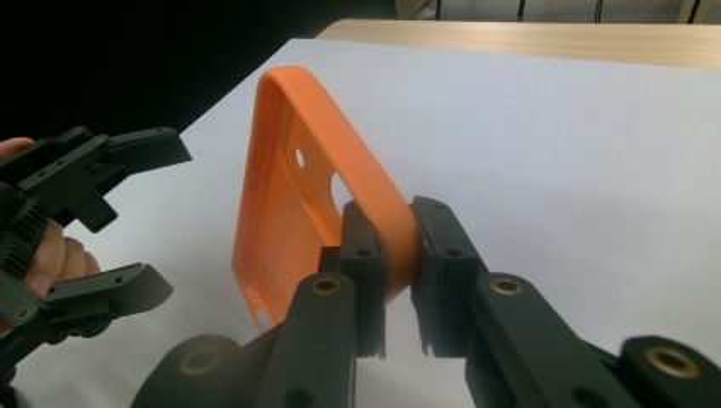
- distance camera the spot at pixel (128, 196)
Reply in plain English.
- It's roughly 42.3 centimeters from the lens.
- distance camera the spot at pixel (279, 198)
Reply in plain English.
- It's roughly 14.1 centimeters from the lens.
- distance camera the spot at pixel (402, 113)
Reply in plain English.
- It's roughly 36.9 centimeters from the lens.
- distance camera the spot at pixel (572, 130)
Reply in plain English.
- It's roughly 29.0 centimeters from the lens.
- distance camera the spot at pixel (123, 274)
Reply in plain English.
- It's roughly 15.0 centimeters from the lens.
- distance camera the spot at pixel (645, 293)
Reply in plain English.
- It's roughly 20.2 centimeters from the lens.
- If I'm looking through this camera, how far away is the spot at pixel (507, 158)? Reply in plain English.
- Estimated at 29.2 centimeters.
